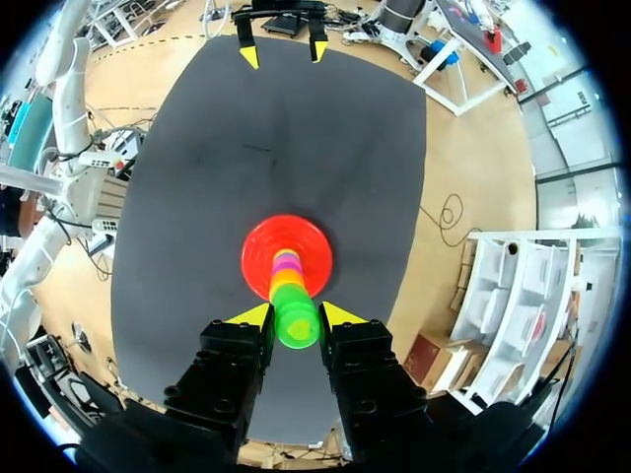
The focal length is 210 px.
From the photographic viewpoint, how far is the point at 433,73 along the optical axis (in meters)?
1.195

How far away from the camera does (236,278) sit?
15.48 inches

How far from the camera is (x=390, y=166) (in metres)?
0.413

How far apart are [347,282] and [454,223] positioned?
131.1cm

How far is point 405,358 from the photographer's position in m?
1.226

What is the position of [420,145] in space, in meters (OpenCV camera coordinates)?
(0.282, -0.206, 0.418)

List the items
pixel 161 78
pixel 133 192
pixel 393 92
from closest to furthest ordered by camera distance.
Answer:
pixel 133 192
pixel 393 92
pixel 161 78

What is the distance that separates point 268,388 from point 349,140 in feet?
1.985

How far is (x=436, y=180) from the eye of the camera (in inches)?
47.98

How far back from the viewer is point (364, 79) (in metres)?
0.409

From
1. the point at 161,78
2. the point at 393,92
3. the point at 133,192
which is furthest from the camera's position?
the point at 161,78

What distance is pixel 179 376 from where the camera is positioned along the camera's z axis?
382 millimetres

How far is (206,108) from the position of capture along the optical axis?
0.386 meters

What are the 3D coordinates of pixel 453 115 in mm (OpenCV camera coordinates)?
(1266, -975, 1230)

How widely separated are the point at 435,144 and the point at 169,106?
158.4 cm

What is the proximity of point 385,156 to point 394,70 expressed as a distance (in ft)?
4.595

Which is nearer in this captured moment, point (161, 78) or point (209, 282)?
point (209, 282)

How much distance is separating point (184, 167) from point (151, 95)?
56.31 inches

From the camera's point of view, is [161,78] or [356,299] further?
[161,78]

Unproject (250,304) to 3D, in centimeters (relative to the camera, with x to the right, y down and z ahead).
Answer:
(-10.7, 15.1, 39.4)

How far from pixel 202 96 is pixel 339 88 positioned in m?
0.331

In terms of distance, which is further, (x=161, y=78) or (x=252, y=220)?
(x=161, y=78)

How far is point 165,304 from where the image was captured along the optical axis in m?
0.383
